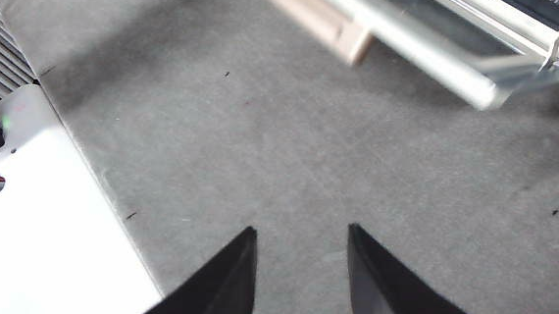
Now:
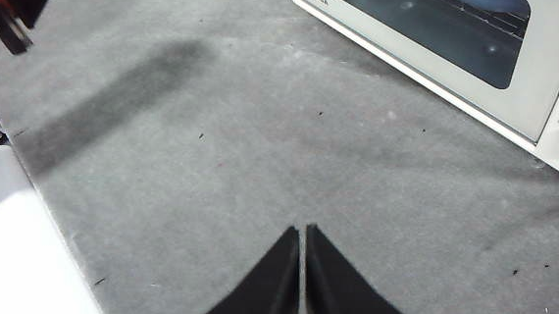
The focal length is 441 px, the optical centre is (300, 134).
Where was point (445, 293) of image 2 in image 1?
[479, 233]
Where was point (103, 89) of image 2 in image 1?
[127, 27]
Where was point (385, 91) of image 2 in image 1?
[421, 25]
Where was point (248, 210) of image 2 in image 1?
[276, 148]
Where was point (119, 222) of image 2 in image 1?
[148, 159]
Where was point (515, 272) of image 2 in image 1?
[555, 212]
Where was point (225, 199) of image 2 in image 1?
[252, 137]
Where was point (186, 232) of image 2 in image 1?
[215, 169]
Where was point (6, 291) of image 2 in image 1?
[41, 224]
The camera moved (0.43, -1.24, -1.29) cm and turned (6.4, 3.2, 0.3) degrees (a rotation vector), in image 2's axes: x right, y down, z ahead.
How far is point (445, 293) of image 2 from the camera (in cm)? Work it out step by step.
Match in image 1: (479, 233)
Lens distortion: small
With the camera's turn undone = (479, 233) rotated by (-6.4, -3.2, -0.3) degrees = (457, 283)
Parallax in x = 457 - 445 = 12 px
Pixels from centre = 457 - 300 = 157 px
Depth = (focal length × move right - pixels from centre × move ahead) / parallax = (441 × 0.43 - 157 × (-1.29)) / 12 = (189.63 - (-202.53)) / 12 = 392.16 / 12 = 32.7 cm
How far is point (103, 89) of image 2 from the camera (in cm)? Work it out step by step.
Match in image 1: (127, 27)
Lens distortion: small
With the camera's turn undone = (127, 27) rotated by (-6.4, -3.2, -0.3) degrees = (101, 77)
Parallax in y = 77 - 89 = -12 px
Pixels from centre = 77 - 134 = -57 px
Depth = (focal length × move down - pixels from centre × move ahead) / parallax = (441 × (-1.24) - (-57) × (-1.29)) / (-12) = (-546.84 - 73.53) / (-12) = -620.37 / (-12) = 51.7 cm
